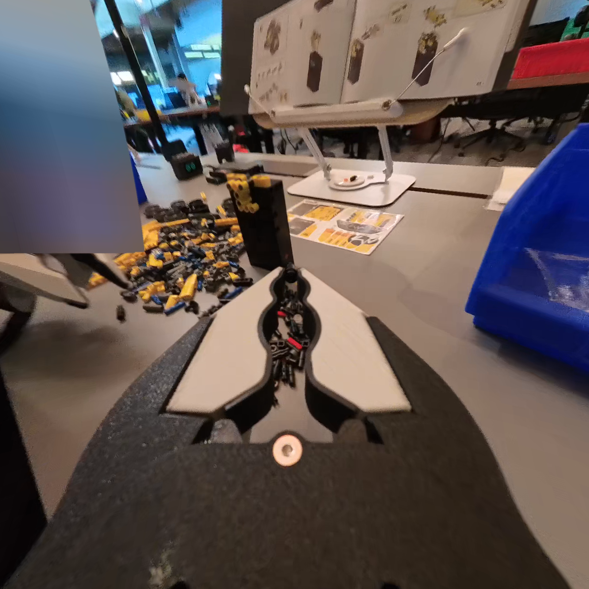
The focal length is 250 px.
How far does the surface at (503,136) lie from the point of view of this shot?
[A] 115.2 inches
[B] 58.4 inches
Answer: A
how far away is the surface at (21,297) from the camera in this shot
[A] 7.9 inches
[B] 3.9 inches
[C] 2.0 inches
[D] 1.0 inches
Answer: A
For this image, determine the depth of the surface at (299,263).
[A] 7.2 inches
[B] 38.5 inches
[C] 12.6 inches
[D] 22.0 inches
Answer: C
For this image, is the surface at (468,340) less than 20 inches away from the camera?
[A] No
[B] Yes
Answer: B
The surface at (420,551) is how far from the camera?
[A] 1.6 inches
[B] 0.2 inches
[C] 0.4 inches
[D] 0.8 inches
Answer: A
